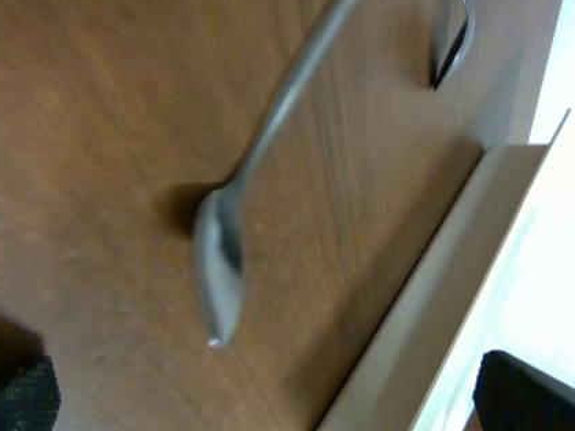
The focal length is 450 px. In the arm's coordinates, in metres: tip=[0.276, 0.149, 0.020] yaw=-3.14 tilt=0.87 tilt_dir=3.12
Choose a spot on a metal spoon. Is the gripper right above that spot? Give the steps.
Metal spoon: pixel (217, 223)
Where the gripper would land: (153, 302)
Error right in the image ≈ 0.017 m
Error up in the image ≈ 0.020 m
Image right, in the arm's axes = (cos(yaw), sin(yaw)) = (cos(-3.14), sin(-3.14)) = (-1.000, -0.002)
Image up, in the arm's axes = (-sin(yaw), cos(yaw)) = (0.002, -1.000)
Move = error right * image right + error up * image up = 0.017 * (-1.000, -0.002) + 0.020 * (0.002, -1.000) = (-0.017, -0.020) m
Target = tip + move = (0.276, 0.149) + (-0.017, -0.020) = (0.259, 0.129) m
Length of the move = sqrt((-0.017)^2 + (-0.020)^2) = 0.026 m
Lined up (within 0.02 m)? 0.026 >= 0.02, so no
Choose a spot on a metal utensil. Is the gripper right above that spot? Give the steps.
Metal utensil: pixel (461, 45)
Where the gripper would land: (153, 302)
Error right in the image ≈ 0.162 m
Error up in the image ≈ 0.053 m
Image right, in the arm's axes = (cos(yaw), sin(yaw)) = (cos(-3.14), sin(-3.14)) = (-1.000, -0.002)
Image up, in the arm's axes = (-sin(yaw), cos(yaw)) = (0.002, -1.000)
Move = error right * image right + error up * image up = 0.162 * (-1.000, -0.002) + 0.053 * (0.002, -1.000) = (-0.162, -0.053) m
Target = tip + move = (0.276, 0.149) + (-0.162, -0.053) = (0.114, 0.096) m
Length of the move = sqrt((-0.162)^2 + (-0.053)^2) = 0.170 m
Lined up (within 0.02 m)? 0.170 >= 0.02, so no
